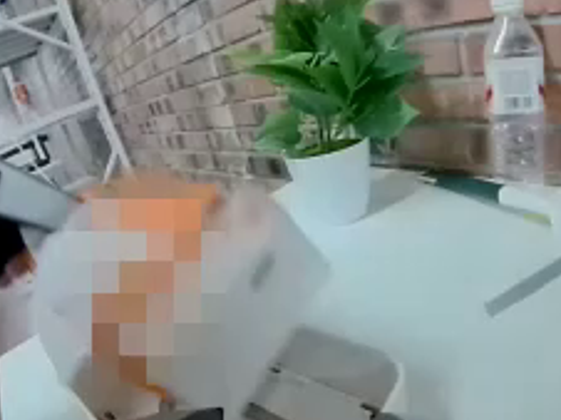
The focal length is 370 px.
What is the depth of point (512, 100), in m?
0.339
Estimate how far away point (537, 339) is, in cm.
23.2
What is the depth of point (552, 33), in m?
0.325
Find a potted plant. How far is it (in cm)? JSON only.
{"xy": [341, 68], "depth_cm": 34.7}
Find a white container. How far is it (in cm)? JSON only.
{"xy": [336, 185], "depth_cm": 42.3}
